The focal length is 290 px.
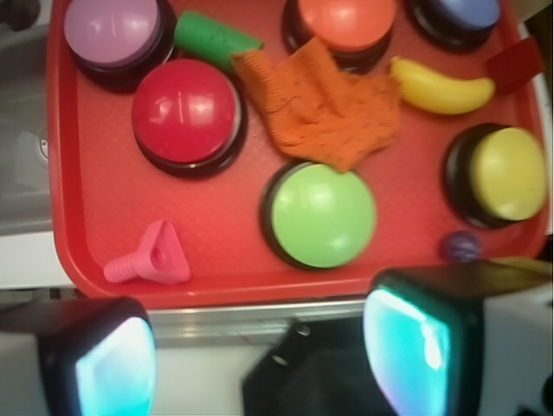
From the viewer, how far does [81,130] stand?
0.722 feet

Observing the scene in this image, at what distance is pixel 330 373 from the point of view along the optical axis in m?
0.185

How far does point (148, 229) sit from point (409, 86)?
22.3 cm

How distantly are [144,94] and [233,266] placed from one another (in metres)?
0.138

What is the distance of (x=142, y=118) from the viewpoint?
0.188 meters

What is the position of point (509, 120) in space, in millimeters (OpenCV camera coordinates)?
(220, -82, 235)

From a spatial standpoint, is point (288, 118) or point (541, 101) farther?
point (541, 101)

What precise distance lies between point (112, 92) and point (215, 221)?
0.132 metres

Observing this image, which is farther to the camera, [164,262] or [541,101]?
[541,101]

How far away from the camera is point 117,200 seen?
0.220 meters

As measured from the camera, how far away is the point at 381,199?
0.745 feet

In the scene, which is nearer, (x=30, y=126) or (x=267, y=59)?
(x=267, y=59)

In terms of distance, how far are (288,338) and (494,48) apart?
306mm

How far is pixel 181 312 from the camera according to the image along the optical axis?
0.210 m

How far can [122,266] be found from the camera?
0.198 m

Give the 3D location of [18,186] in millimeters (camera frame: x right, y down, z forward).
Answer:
(-201, -21, 220)

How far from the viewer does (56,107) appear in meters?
0.206

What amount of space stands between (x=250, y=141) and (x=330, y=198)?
0.259ft

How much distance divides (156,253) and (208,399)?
128 mm

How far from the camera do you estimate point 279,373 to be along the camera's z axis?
7.85 inches

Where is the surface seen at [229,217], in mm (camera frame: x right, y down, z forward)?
(-26, 4, 223)
